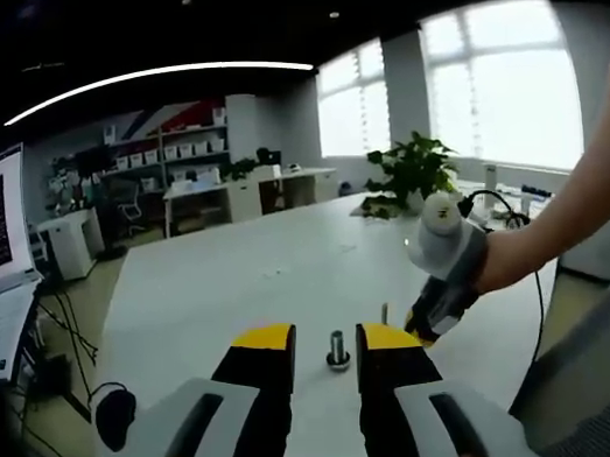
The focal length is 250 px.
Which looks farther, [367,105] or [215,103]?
[215,103]

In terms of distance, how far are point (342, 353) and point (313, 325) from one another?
122mm

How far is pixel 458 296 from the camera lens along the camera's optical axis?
8.50 inches

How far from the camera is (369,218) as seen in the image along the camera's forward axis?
1.036 m

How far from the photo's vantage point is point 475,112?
1.945 metres

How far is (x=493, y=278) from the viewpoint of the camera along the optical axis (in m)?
0.192

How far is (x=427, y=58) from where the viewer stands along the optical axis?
2.209m

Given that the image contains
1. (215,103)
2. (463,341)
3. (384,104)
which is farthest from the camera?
(215,103)

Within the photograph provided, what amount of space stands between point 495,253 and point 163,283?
2.428ft

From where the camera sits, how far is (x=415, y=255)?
8.82 inches

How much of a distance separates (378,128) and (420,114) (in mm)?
883

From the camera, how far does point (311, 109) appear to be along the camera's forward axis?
4.653 metres

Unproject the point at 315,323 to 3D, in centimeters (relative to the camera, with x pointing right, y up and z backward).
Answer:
(1.8, -17.6, -43.4)

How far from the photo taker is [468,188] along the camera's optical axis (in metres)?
1.527

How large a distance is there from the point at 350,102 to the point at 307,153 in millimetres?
1653

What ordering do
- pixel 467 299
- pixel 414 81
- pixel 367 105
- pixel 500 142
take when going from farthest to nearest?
pixel 367 105, pixel 414 81, pixel 500 142, pixel 467 299

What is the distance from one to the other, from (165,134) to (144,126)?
632 millimetres

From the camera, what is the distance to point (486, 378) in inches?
9.05

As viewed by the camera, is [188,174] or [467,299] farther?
[188,174]

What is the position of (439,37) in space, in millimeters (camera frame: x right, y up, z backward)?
(1563, 2268, -1950)

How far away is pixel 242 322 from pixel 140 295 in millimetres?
343

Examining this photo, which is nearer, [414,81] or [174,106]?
[414,81]

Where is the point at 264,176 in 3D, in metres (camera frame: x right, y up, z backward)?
(-0.553, 0.691, -3.240)
